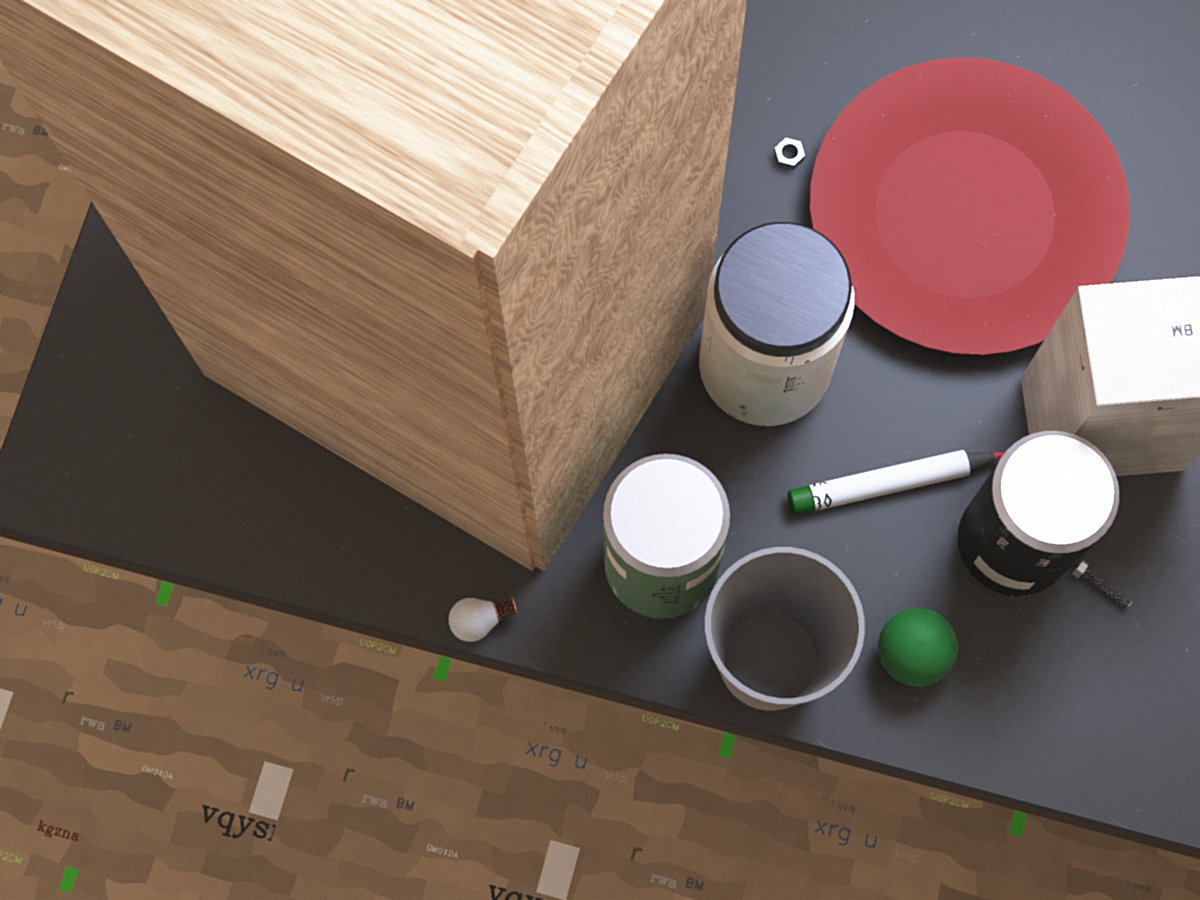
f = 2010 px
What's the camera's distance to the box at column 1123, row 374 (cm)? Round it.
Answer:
Around 103 cm.
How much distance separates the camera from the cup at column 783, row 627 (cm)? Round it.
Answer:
Around 115 cm.
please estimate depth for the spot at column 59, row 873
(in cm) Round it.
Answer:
Around 177 cm.
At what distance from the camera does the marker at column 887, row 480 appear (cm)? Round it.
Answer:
Around 116 cm.
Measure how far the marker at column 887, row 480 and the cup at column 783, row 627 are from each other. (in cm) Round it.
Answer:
Around 10 cm.
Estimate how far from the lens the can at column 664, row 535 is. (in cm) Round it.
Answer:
Around 104 cm.
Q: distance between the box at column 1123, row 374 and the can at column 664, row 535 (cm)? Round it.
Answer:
Around 25 cm.
